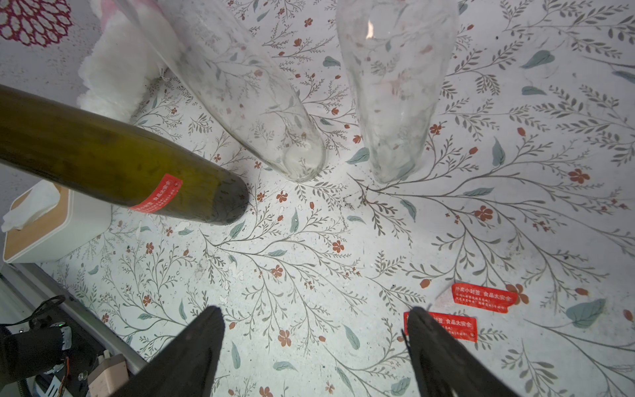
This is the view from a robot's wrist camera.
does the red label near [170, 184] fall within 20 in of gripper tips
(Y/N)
Y
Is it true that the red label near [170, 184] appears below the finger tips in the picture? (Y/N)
N
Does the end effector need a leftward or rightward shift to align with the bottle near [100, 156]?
left
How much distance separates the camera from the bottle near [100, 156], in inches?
7.1 in
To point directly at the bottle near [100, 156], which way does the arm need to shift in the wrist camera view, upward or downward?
up
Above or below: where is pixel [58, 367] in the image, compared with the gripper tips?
below
